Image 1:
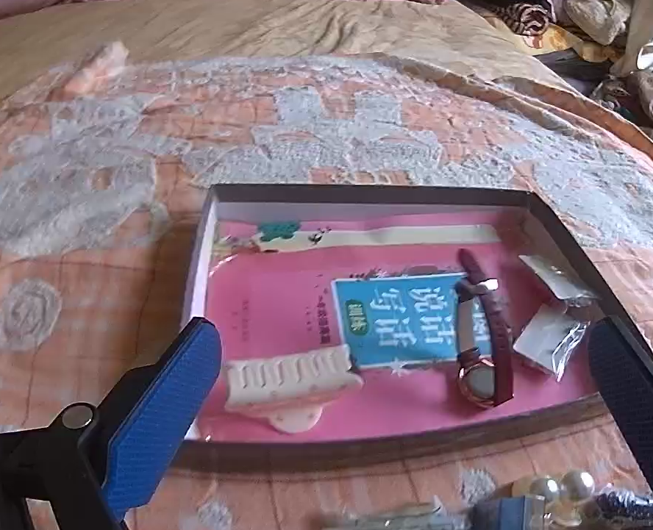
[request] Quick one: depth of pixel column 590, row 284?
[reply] About 0.322 m
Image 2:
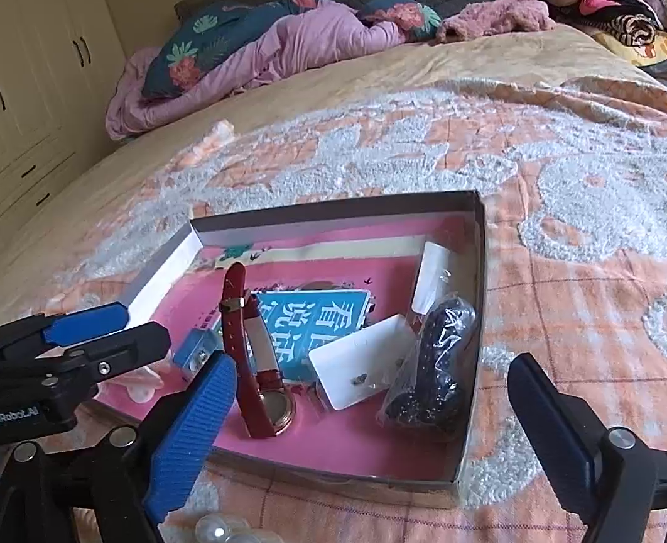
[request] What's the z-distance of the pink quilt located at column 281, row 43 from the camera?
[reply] About 1.281 m
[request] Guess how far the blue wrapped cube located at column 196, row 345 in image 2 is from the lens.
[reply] About 0.228 m
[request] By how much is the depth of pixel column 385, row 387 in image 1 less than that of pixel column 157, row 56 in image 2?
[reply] 1.013 m
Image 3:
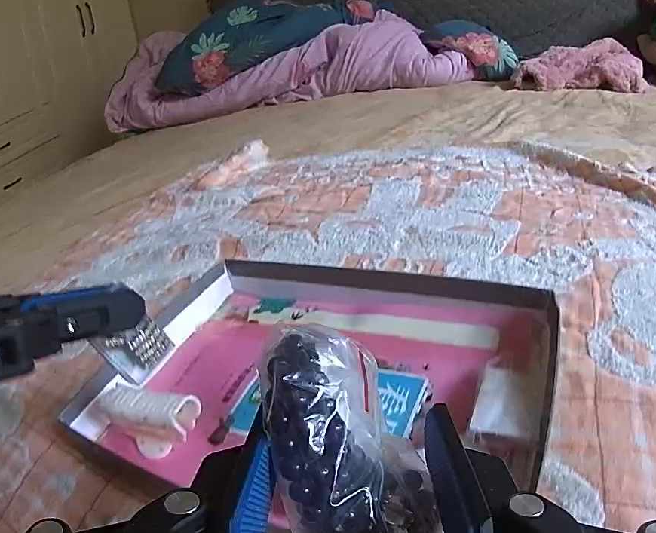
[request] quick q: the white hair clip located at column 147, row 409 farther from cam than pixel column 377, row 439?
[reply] Yes
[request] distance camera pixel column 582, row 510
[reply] About 0.192 m
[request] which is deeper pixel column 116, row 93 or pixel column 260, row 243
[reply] Pixel column 116, row 93
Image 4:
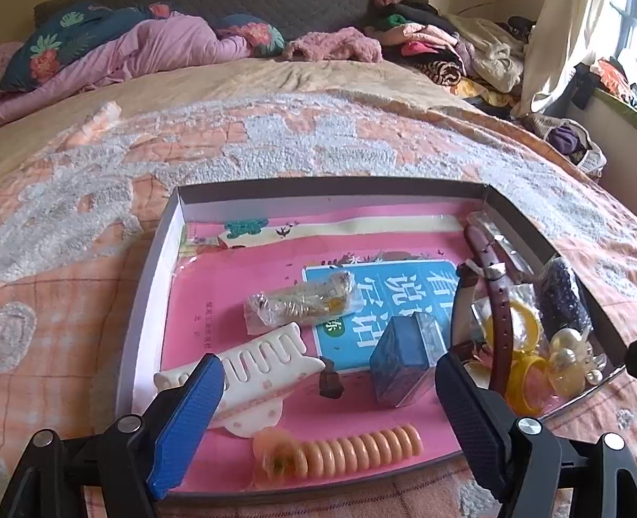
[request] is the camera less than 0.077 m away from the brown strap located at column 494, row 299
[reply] No
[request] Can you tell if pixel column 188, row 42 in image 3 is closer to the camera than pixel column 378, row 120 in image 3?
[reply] No
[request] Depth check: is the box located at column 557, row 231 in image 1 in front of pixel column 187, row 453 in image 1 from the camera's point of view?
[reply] No
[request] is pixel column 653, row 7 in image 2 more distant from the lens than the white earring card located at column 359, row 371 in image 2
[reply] Yes
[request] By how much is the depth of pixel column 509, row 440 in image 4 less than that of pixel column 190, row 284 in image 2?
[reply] 0.308 m
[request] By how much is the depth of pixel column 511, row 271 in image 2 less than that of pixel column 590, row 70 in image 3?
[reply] 0.892 m
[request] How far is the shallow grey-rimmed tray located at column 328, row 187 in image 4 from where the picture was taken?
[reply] About 0.280 m
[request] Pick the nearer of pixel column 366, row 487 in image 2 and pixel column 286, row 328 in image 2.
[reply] Pixel column 366, row 487 in image 2
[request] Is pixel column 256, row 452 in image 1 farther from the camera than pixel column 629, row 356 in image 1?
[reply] Yes
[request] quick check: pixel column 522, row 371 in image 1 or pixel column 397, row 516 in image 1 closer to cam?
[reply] Pixel column 397, row 516 in image 1
